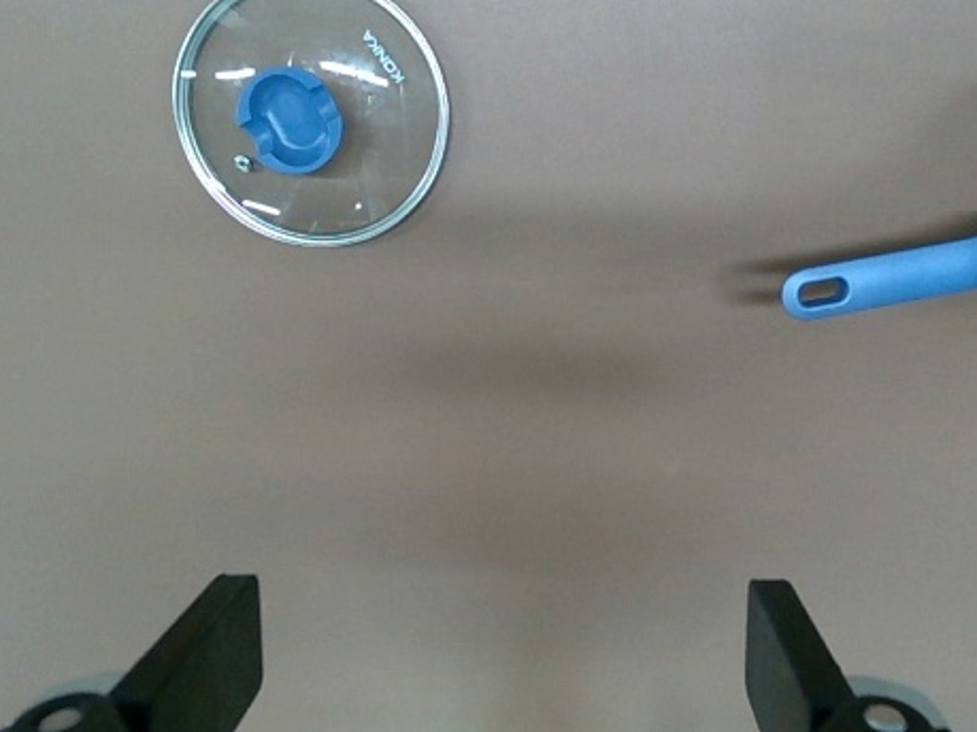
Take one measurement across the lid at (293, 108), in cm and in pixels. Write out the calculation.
True size ≈ 17.0 cm
Edges: (175, 108), (448, 108)
Size in the image = 448 − 175 = 273 px
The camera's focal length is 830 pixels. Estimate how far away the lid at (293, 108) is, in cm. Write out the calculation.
Distance = focal length × true size ÷ size in the image = 830 × 17.0 ÷ 273 = 51.7 cm
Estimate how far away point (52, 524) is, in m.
0.601
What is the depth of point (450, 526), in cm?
60.3
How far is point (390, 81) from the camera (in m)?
0.513
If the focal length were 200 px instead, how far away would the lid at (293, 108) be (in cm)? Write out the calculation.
Distance = focal length × true size ÷ size in the image = 200 × 17.0 ÷ 273 = 12.5 cm
